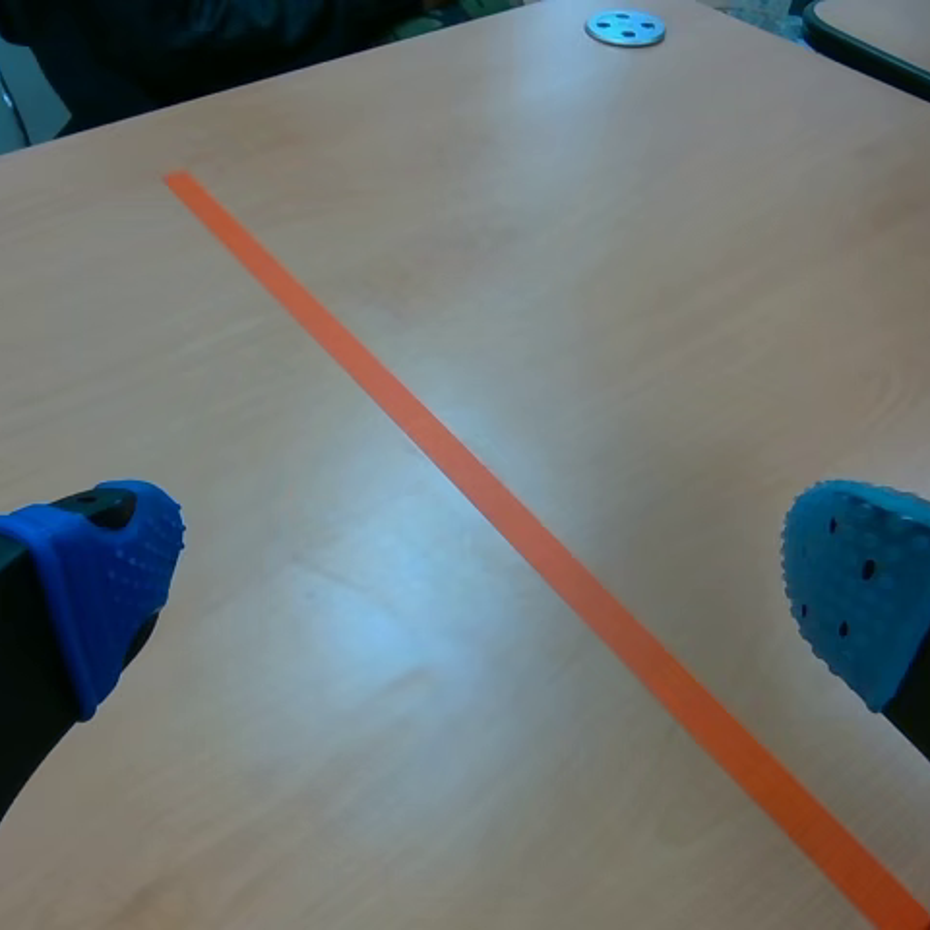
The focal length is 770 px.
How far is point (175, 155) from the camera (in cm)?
54.1
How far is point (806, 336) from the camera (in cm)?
44.8
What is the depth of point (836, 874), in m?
0.271
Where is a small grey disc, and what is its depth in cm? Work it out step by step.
Pixel: (617, 28)
Endpoints: (586, 28), (663, 28)
Apparent size = 663 - 586 = 77 px
Physical size ≈ 7.2 cm
Depth = focal length · physical size / apparent size = 770 · 7.2 / 77 = 72.0 cm
